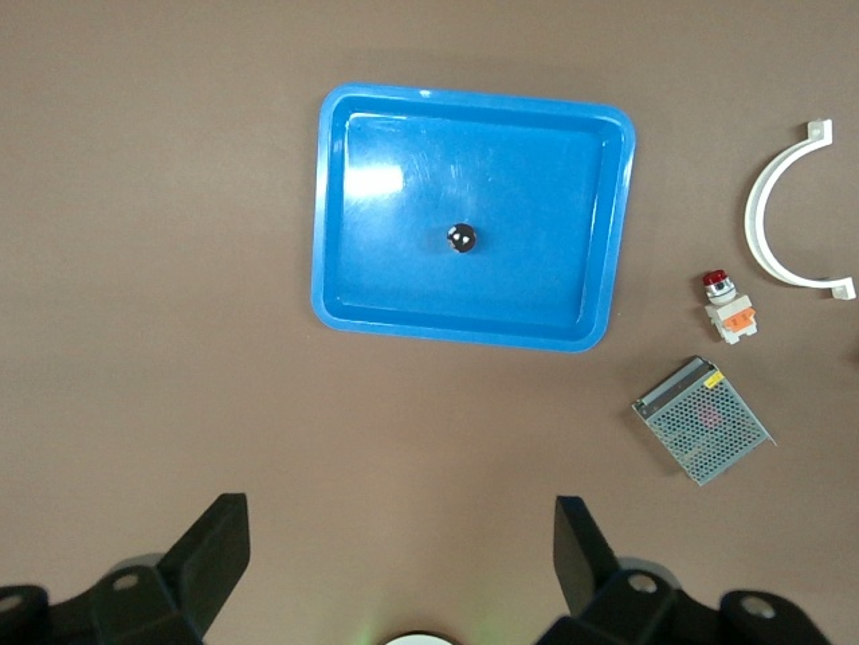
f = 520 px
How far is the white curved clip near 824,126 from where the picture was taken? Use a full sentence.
From where the picture was taken, the white curved clip near 824,126 is about 53.5 cm away.
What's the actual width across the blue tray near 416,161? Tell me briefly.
For the blue tray near 416,161, the width is 33.0 cm.
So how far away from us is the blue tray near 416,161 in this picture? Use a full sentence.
The distance between the lens and the blue tray near 416,161 is 57.7 cm.
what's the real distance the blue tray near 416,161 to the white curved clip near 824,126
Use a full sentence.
As the crow flies, the blue tray near 416,161 to the white curved clip near 824,126 is 42.7 cm.
